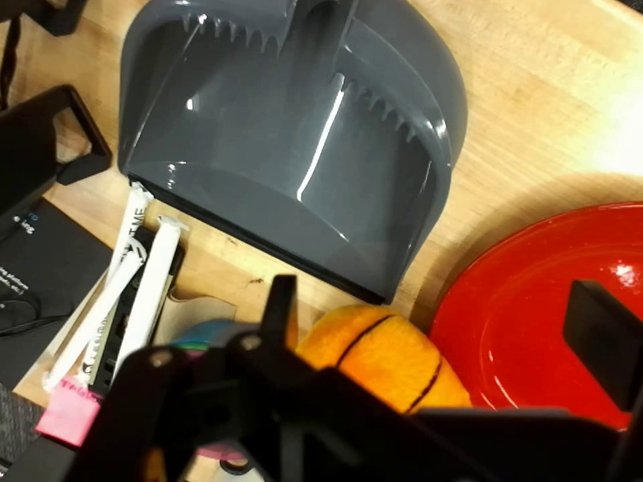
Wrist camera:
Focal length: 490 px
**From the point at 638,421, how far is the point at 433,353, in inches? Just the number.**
10.4

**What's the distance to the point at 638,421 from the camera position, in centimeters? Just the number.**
8.3

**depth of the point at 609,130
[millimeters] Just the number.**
299

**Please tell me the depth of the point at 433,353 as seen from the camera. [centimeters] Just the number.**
34.1

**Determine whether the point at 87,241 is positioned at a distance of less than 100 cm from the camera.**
yes

